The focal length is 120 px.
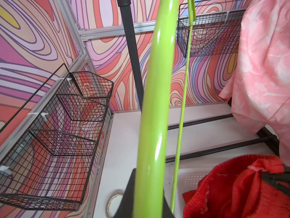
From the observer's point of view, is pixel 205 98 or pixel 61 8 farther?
pixel 205 98

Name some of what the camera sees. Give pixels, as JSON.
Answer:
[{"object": "bare green hanger", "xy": [153, 113]}]

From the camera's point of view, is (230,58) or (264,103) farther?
(230,58)

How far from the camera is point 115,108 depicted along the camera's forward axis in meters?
0.841

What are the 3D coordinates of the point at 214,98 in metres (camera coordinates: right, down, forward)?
(0.458, -0.068, 0.810)

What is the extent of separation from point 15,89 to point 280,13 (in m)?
0.698

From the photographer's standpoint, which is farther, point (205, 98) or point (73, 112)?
point (205, 98)

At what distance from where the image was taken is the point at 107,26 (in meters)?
0.528

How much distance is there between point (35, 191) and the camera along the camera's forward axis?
313 millimetres

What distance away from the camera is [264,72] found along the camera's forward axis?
1.287 ft

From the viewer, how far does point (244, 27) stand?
369 millimetres

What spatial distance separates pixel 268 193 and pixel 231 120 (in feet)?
1.759

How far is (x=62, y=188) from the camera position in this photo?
0.404m

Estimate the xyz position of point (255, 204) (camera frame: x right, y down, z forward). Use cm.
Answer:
(20.7, 16.9, 23.6)

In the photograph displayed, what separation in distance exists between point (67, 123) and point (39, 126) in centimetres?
14.6

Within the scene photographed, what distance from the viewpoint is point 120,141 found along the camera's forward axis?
674 millimetres

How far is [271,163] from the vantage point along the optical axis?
22.6 cm

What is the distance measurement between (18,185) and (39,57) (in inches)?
12.45
